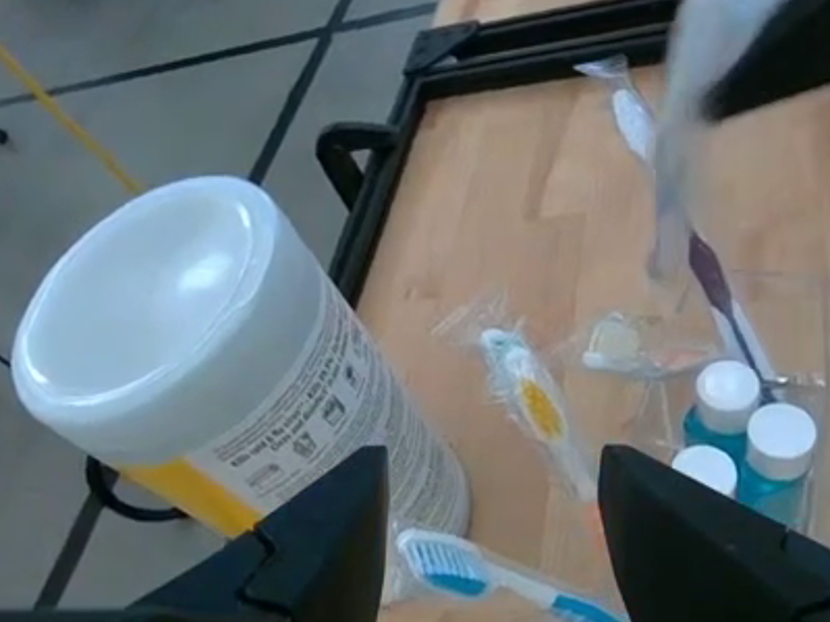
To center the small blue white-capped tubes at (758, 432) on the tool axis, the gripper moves 109 mm right and 55 mm down.
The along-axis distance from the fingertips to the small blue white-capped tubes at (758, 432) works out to 122 mm.
